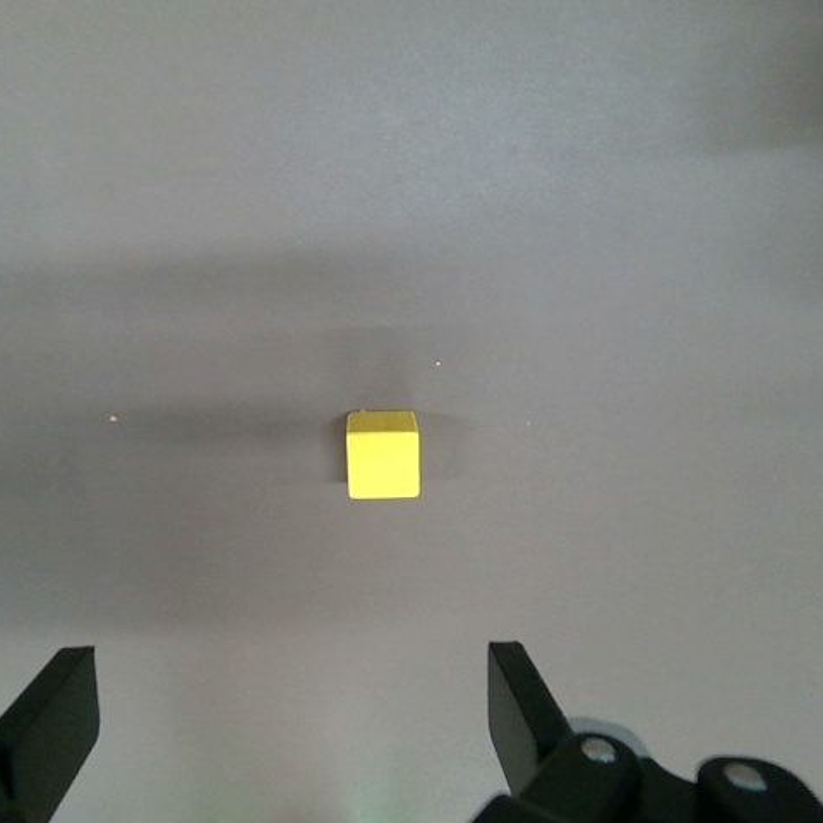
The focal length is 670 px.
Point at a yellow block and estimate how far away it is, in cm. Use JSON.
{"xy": [384, 438], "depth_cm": 45.1}
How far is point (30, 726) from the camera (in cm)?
11.6
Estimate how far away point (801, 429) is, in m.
0.483
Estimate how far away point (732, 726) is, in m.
0.568
